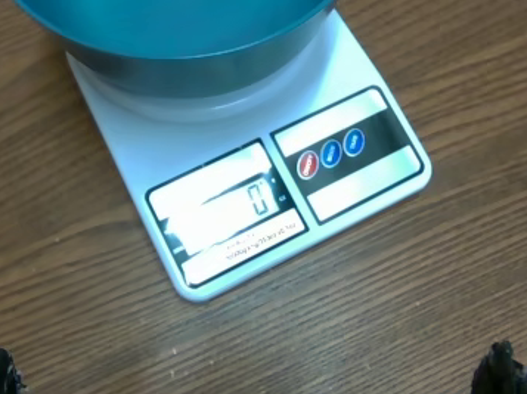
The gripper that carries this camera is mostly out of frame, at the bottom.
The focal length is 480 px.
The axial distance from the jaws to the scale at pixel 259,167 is 0.16 metres.
